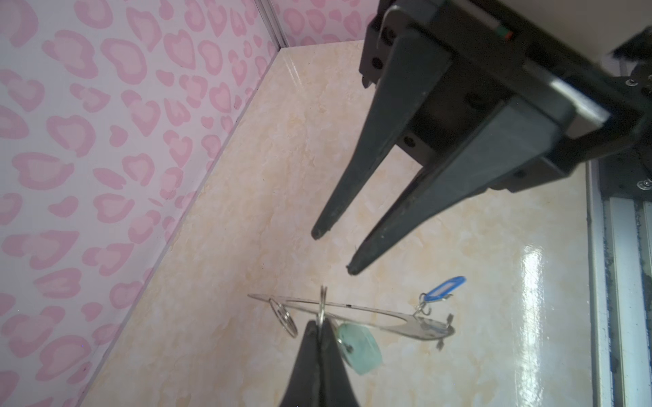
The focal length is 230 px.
Question: By how much should the gripper move forward to bring its tips level with the blue-tagged key seen at x=445, y=288? A rough figure will do.
Answer: Approx. 17 centimetres.

Question: If I wanted my jaws lined up with the blue-tagged key seen at x=445, y=288, how far would I slide sideways? A rough figure will do.
Answer: 18 centimetres right.

